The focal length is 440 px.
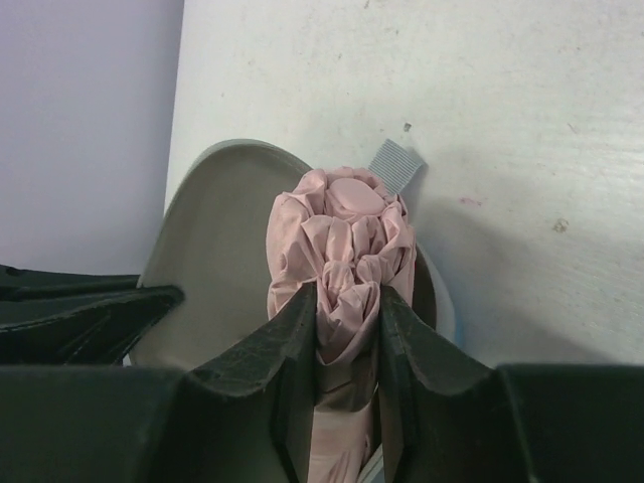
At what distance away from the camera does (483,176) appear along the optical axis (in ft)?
0.555

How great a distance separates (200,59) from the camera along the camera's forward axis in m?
0.542

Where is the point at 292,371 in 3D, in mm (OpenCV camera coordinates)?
(-5, 23, 76)

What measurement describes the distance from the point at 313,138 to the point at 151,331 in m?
0.158

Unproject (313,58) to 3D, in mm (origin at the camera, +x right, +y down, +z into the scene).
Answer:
(-5, -124, 296)

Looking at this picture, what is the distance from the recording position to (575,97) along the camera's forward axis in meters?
0.138

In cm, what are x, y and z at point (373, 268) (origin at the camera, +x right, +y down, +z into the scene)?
(1.6, 0.8, 13.0)

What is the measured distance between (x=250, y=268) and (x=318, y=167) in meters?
0.079

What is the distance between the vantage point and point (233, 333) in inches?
10.98

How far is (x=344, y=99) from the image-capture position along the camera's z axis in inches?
10.20

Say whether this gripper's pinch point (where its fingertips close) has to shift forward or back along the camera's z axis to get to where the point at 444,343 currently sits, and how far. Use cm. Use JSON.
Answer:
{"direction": "back", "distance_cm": 5.8}

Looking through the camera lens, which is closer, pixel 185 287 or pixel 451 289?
pixel 451 289

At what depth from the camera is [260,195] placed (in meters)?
0.225

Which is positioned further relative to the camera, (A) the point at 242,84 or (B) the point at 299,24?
(A) the point at 242,84

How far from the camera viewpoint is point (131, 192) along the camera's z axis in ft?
2.284

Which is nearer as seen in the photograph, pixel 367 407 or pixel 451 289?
pixel 367 407

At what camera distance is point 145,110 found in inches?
26.66

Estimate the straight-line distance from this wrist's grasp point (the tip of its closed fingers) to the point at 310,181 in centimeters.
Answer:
4.0

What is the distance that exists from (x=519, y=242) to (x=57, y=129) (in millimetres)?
666

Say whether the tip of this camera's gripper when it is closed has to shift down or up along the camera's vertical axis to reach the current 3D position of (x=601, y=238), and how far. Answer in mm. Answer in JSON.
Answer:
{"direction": "up", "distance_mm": 19}

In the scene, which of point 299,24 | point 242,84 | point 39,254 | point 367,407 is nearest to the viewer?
point 367,407

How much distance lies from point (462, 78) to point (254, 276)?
0.155 metres

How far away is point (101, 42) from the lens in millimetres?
630

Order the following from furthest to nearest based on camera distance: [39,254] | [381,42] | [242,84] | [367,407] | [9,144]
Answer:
[39,254]
[9,144]
[242,84]
[381,42]
[367,407]

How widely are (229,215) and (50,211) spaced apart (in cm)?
53.4

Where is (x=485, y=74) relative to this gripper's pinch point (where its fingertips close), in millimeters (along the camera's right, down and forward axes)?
(56, -85, 21)

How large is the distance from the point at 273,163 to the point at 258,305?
9.7 cm
